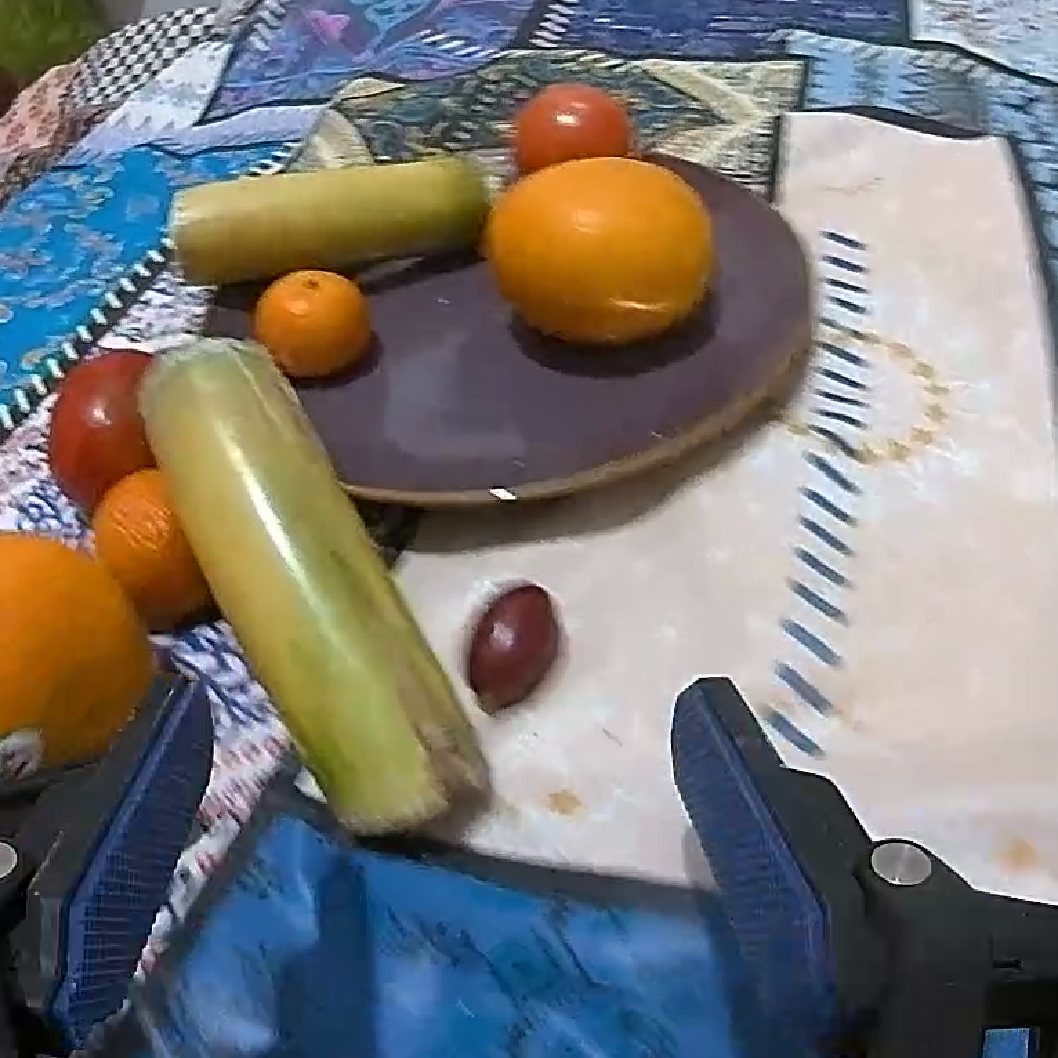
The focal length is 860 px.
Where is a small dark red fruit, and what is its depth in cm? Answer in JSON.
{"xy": [511, 644], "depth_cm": 17.9}
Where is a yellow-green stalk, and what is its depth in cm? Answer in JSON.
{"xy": [310, 584], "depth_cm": 16.6}
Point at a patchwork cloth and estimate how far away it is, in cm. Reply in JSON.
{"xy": [942, 468], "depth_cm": 19.0}
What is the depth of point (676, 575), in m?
0.191
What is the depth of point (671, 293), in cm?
22.4
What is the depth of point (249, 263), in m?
0.273
